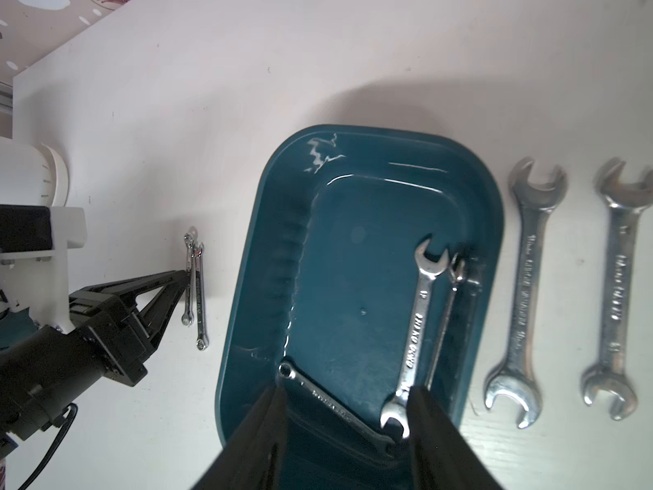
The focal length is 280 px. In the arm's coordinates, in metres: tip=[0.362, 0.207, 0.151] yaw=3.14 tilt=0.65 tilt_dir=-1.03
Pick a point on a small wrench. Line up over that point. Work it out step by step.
Small wrench: at (430, 269)
Spot straight below the gripper: (406, 325)
Error right in the picture ~ 0.020 m
Error up in the picture ~ 0.042 m
Picture right, in the arm's axes = (cos(yaw), sin(yaw)) = (cos(3.14), sin(3.14)) = (-1.000, 0.002)
Picture up, in the arm's axes = (-sin(yaw), cos(yaw)) = (-0.002, -1.000)
Move = error right * picture right + error up * picture up = 0.020 * (-1.000, 0.002) + 0.042 * (-0.002, -1.000) = (-0.020, -0.042) m
New position = tip + move = (0.362, 0.207) + (-0.020, -0.042) = (0.342, 0.165) m
Length of the move = sqrt((-0.020)**2 + (-0.042)**2) = 0.047 m
Already lined up (within 0.02 m)? 0.047 >= 0.02, so no
